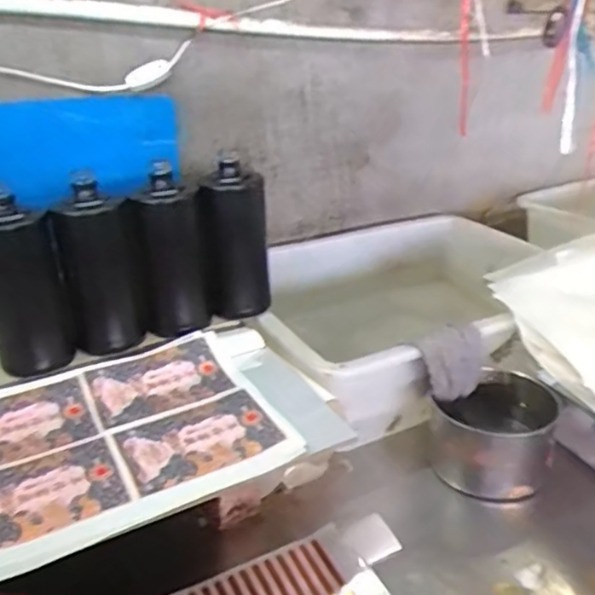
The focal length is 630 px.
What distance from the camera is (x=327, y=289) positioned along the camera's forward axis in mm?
974

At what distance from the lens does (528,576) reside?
22.54 inches

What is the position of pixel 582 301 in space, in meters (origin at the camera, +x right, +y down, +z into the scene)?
(0.352, 0.005, 0.773)

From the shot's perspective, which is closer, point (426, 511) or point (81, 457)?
point (81, 457)

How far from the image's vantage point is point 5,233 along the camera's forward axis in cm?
63.7

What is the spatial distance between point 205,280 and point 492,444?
1.199ft

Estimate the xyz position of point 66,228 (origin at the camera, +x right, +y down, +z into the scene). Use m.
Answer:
(-0.244, -0.074, 0.663)

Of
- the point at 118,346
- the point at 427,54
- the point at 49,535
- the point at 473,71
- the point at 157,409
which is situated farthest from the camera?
the point at 427,54

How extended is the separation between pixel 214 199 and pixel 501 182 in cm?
66.3

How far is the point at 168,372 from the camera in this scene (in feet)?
2.19

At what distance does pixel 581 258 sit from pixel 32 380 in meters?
0.70

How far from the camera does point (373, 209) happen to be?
1.05m

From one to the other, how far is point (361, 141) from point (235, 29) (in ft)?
0.93

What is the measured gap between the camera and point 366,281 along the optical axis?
1002 millimetres

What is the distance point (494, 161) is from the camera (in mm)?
1129

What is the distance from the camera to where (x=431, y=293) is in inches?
40.32

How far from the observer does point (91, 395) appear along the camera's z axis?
63.8 cm

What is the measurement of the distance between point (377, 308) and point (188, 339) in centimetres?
39.8

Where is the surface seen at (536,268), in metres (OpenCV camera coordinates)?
(0.314, -0.037, 0.822)

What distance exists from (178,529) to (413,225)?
623 millimetres

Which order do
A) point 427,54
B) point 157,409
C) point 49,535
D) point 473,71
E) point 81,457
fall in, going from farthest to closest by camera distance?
point 427,54 → point 473,71 → point 157,409 → point 81,457 → point 49,535

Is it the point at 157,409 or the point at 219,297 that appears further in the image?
the point at 219,297

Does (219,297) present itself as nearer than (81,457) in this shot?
No
